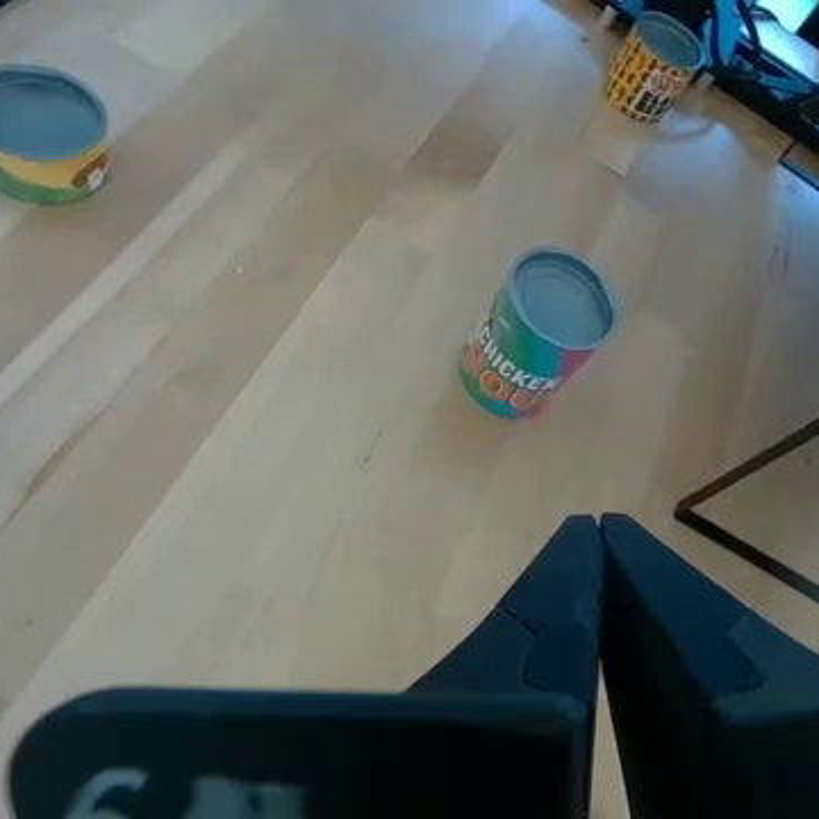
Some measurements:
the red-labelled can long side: 10 centimeters.
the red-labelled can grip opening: 6 centimeters.
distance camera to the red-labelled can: 38 centimeters.
